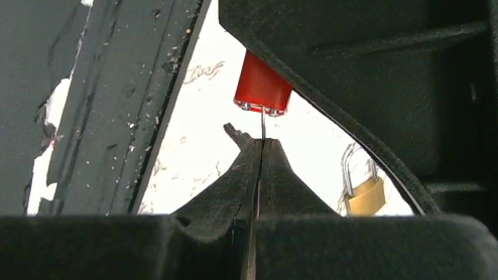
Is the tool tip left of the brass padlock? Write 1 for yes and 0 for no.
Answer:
1
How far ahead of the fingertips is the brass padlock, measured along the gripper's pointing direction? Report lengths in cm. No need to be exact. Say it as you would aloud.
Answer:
fourteen centimetres
